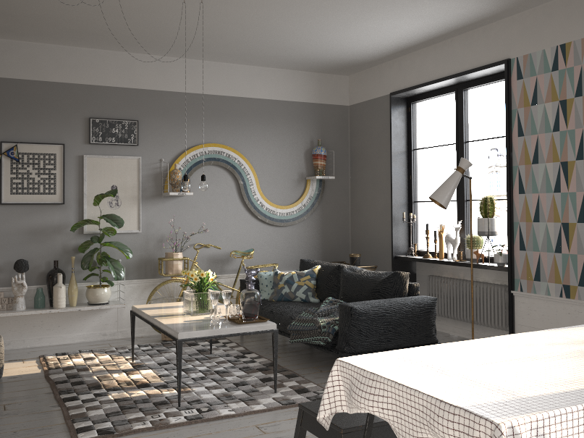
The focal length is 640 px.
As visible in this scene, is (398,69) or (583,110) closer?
(583,110)

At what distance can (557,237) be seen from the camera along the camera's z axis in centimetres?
508

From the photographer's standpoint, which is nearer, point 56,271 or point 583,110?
point 583,110

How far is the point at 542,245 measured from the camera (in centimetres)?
522

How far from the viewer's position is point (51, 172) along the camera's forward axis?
6474mm

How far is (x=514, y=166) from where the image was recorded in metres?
5.49

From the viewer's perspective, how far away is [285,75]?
7606mm

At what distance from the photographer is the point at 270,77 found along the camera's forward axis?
752 cm

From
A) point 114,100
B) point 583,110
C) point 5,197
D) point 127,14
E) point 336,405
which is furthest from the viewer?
point 114,100

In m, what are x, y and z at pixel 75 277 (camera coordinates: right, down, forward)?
(-2.18, 0.59, 6.61)

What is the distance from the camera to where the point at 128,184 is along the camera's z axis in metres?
6.80

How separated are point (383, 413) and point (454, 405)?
13.5 inches

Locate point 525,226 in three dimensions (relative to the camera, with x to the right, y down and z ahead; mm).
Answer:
(1990, 62, 5390)

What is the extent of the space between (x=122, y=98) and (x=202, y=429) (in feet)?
13.2

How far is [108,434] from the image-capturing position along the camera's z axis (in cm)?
382

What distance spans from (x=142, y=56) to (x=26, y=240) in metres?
2.24

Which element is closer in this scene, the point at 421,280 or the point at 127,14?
the point at 127,14

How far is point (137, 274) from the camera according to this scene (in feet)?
22.6

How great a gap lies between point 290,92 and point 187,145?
57.0 inches

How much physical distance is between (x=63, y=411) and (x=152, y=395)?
583mm

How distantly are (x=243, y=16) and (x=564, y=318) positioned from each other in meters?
3.67

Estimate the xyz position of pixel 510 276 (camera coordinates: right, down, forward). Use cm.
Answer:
(190, 50, 551)

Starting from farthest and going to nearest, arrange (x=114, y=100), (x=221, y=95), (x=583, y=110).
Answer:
(x=221, y=95) → (x=114, y=100) → (x=583, y=110)
